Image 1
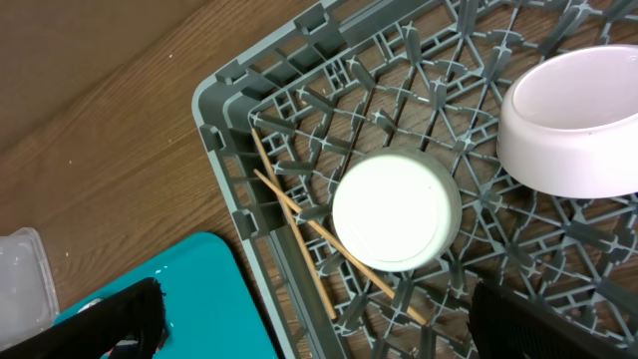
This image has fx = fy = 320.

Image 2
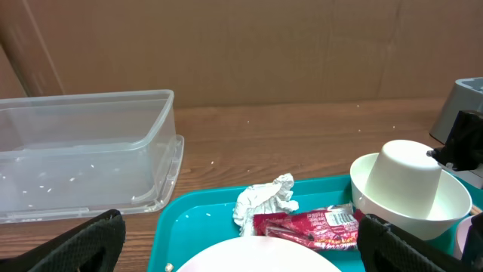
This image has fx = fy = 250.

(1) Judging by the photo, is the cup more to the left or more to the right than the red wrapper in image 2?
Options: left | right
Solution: right
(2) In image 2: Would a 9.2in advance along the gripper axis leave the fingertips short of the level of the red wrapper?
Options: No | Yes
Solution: No
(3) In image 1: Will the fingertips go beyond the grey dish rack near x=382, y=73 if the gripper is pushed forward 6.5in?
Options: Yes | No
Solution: No
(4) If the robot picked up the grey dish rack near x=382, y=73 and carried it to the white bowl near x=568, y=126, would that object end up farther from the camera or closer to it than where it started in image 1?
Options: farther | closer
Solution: closer
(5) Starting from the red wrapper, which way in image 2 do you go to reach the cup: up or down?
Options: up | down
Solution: up
